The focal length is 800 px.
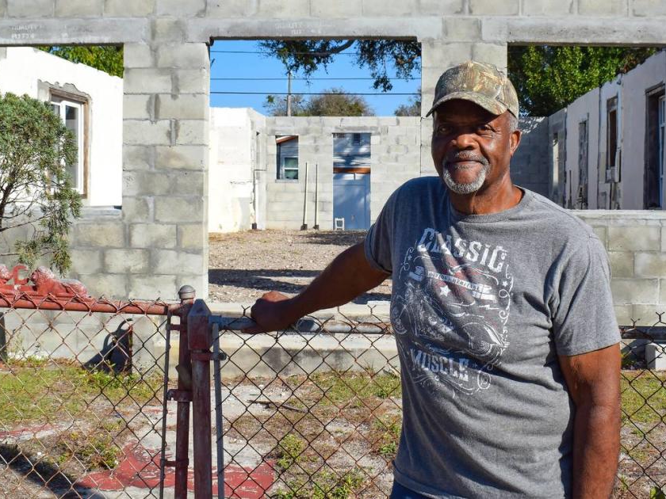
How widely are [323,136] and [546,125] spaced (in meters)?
7.14

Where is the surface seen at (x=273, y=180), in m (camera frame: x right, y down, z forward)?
(-2.02, -2.35, 27.11)

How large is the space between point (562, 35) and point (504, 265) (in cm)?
624

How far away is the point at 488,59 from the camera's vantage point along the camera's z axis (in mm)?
7561

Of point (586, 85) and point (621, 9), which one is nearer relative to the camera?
point (621, 9)

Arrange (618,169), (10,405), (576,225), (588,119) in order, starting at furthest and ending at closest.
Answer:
1. (588,119)
2. (618,169)
3. (10,405)
4. (576,225)

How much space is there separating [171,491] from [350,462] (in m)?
1.11

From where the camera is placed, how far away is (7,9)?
7.66 meters

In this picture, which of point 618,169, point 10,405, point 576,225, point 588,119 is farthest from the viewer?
point 588,119

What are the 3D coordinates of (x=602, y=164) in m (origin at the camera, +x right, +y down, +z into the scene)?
(5.54, -1.75, 16.63)

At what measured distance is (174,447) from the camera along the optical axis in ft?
17.1

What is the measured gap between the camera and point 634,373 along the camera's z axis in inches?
287

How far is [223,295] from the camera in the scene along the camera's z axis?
33.1 feet

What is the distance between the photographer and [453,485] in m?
1.99

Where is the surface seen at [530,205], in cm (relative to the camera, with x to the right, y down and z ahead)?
(48, -11, 198)

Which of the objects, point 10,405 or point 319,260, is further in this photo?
point 319,260

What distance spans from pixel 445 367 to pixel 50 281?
1785 mm

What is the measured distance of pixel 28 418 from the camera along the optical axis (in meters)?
5.64

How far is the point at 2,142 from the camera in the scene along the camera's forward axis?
19.2ft

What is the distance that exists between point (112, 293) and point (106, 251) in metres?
0.41

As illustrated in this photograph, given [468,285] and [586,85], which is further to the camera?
[586,85]

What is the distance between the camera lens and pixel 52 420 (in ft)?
18.3

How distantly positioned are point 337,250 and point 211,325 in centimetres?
1517
